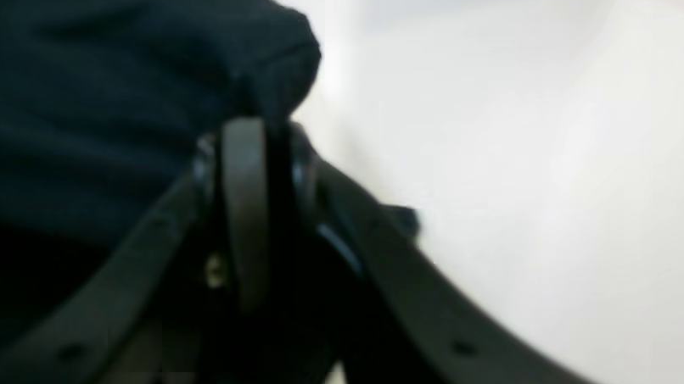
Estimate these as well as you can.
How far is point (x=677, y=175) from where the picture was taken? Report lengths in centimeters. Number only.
25.8
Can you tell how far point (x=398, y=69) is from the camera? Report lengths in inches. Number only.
8.6
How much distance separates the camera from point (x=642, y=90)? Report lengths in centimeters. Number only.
26.6
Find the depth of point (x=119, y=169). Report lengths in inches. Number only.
5.7
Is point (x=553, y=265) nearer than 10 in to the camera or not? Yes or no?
Yes.
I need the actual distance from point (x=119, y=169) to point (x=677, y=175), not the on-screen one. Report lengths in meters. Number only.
0.264
